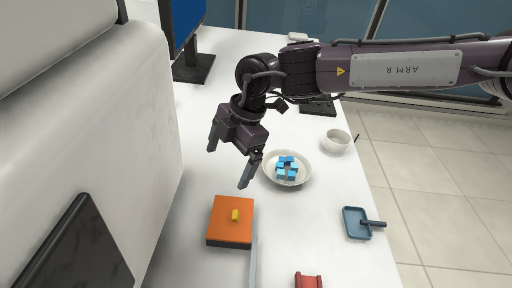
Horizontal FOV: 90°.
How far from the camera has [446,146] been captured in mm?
2517

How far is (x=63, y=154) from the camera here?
0.826ft

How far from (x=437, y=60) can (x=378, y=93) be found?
8.611 ft

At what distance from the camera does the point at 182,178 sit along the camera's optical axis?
2.422ft

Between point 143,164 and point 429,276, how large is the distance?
1801mm

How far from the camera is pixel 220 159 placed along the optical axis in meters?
0.809

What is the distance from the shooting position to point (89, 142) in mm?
287

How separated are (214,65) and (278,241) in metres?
0.962

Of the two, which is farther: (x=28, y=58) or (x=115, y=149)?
(x=115, y=149)

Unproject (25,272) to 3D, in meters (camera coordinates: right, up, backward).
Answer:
(-0.191, -0.106, -0.214)

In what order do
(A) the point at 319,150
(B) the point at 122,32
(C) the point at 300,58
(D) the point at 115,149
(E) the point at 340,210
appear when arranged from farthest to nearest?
(A) the point at 319,150, (E) the point at 340,210, (B) the point at 122,32, (C) the point at 300,58, (D) the point at 115,149

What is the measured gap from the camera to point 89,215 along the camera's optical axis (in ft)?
0.923

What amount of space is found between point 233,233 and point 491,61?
527 mm

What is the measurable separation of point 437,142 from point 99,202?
2.989 metres

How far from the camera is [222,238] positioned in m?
0.573

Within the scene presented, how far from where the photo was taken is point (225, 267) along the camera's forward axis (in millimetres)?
564

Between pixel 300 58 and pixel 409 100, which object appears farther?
pixel 409 100

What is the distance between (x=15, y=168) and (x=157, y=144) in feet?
0.928

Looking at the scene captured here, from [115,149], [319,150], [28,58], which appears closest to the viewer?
[28,58]

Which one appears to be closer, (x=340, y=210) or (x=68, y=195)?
(x=68, y=195)

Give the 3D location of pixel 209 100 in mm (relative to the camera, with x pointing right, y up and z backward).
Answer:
(-190, 177, -1056)

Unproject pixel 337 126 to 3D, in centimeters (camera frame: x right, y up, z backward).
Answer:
(31.6, 6.8, -100.2)

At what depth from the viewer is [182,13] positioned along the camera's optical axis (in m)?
0.947
